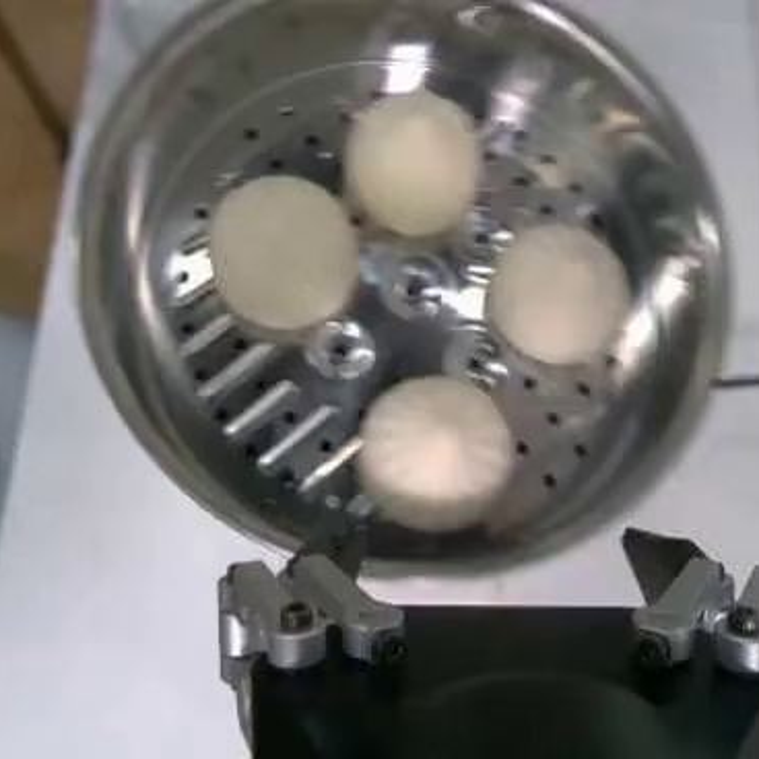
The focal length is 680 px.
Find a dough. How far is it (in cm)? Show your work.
Location: (413, 145)
Opposite edges: (413, 93), (413, 236)
Span in the image = 236 - 93 = 143 px
Physical span: about 7.2 cm
Depth = focal length * physical span / span in the image = 680 * 7.2 / 143 = 34.2 cm
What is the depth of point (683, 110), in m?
0.622
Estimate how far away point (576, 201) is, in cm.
39.5
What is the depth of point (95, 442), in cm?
46.1
